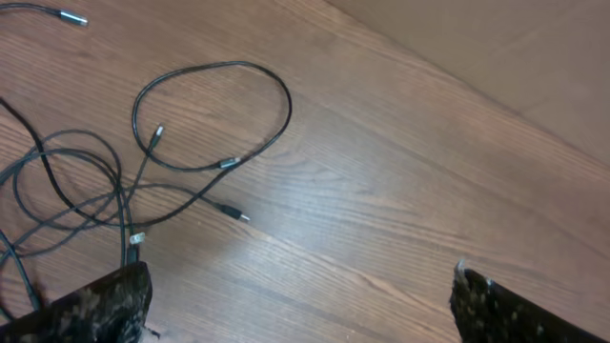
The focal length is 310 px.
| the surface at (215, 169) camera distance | 436 mm |
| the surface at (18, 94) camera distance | 389 mm |
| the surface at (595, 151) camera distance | 588 mm |
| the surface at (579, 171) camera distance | 596 mm |
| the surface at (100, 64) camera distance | 416 mm |
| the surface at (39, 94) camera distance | 395 mm |
